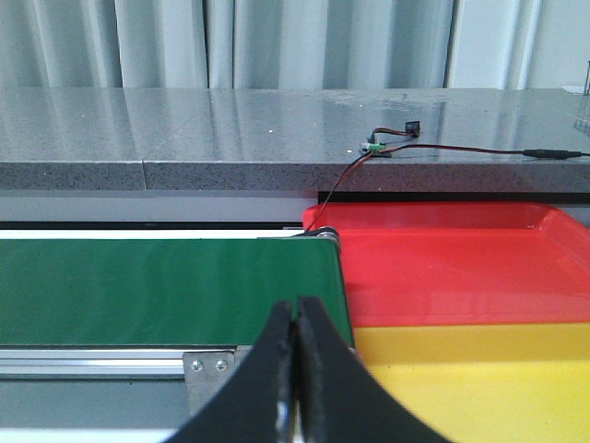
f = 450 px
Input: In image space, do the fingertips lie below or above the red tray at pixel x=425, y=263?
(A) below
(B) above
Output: A
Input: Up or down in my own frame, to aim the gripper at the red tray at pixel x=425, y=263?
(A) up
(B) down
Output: B
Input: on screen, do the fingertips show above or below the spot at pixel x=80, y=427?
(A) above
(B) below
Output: A
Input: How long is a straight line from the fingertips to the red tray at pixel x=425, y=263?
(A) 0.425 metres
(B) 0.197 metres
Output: A
